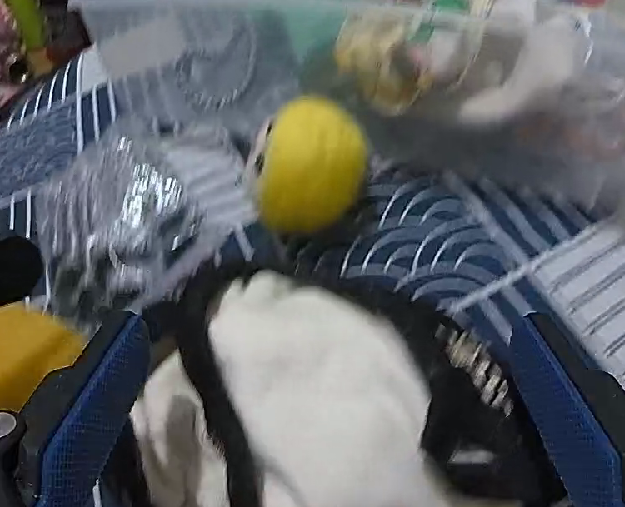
Out of the spot at pixel [612, 133] and the spot at pixel [426, 206], the one further from the camera is the spot at pixel [426, 206].
Judging by eye, the spot at pixel [128, 197] is 0.18 meters from the camera.
Between the spot at pixel [413, 52] and the spot at pixel [537, 43], the more distant from the lens is the spot at pixel [413, 52].
The distance from the spot at pixel [2, 369] to the spot at pixel [537, 43] is 0.18 meters.
